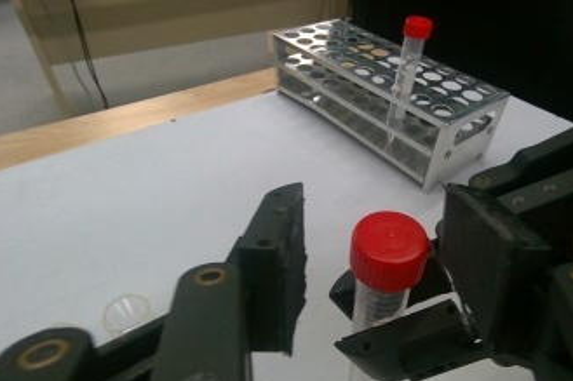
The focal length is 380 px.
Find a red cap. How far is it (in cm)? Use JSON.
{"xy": [390, 246], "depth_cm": 10.1}
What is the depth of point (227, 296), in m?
0.065
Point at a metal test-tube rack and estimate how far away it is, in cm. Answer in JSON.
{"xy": [337, 61], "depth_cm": 38.3}
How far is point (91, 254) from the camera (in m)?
0.275
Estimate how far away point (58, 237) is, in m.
0.285
